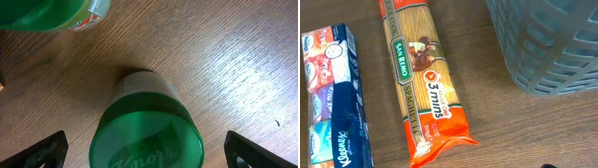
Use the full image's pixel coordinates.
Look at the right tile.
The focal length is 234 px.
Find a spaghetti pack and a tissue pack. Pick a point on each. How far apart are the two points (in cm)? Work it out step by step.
Spaghetti pack: at (422, 68), depth ≈ 33.4 cm
Tissue pack: at (336, 111), depth ≈ 31.5 cm
Difference in the image plane ≈ 13.1 cm
Depth difference = 33.4 - 31.5 = 1.9 cm
Distance = √(difference in the image plane² + depth difference²) = √(13.1² + 1.9²) = 13.2 cm
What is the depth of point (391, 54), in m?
0.361
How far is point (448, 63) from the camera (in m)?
0.368
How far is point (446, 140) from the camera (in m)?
0.293
